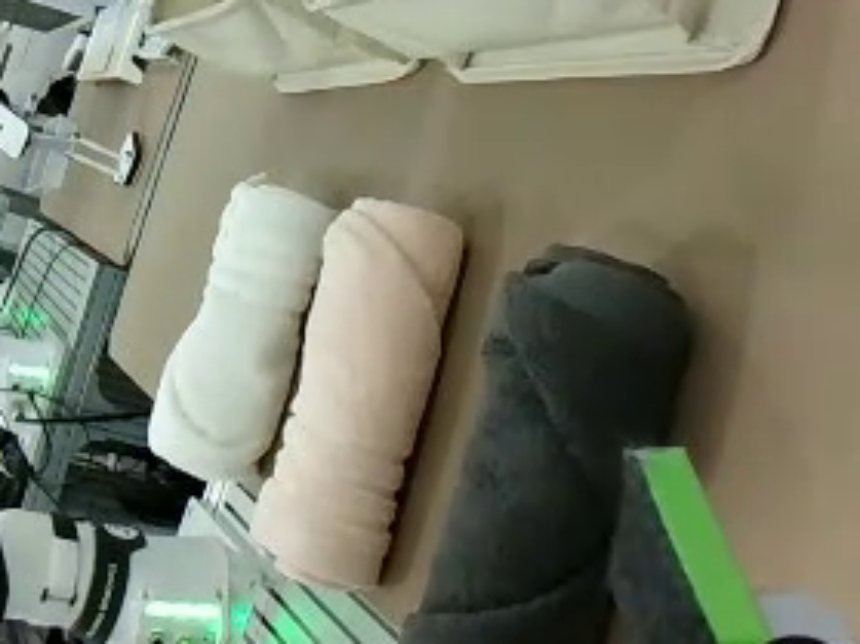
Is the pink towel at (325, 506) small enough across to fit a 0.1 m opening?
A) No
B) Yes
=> B)
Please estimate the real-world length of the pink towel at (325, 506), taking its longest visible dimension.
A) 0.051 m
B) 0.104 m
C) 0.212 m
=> C)
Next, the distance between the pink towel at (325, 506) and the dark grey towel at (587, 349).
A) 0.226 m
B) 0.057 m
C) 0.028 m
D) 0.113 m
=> A)
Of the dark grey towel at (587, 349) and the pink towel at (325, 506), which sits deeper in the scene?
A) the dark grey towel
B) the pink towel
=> B)
